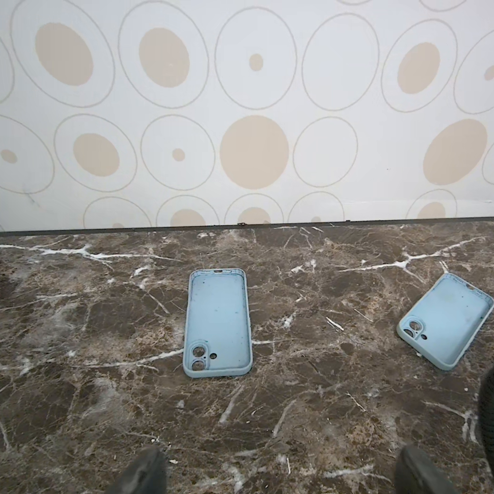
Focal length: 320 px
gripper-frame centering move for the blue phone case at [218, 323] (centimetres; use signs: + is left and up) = 6.7, -12.5
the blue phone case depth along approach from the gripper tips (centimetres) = 26.4
